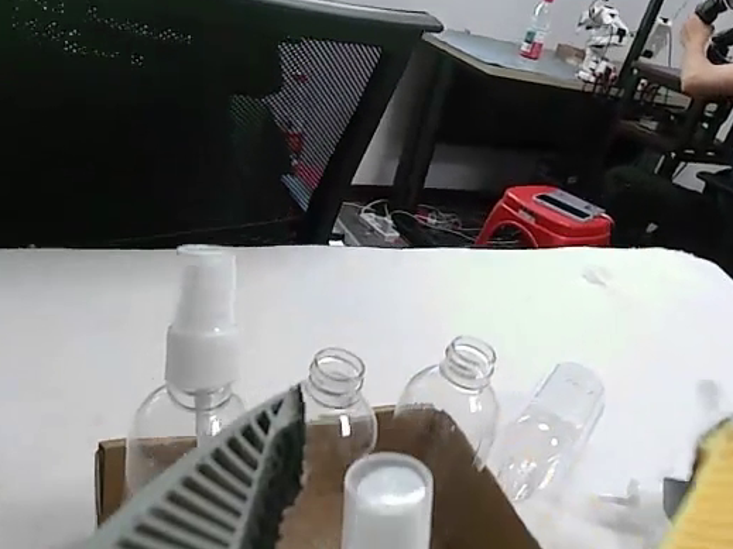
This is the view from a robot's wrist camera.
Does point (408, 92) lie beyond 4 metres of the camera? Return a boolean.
false
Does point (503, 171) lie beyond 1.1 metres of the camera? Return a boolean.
true
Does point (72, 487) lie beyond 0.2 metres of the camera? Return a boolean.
true
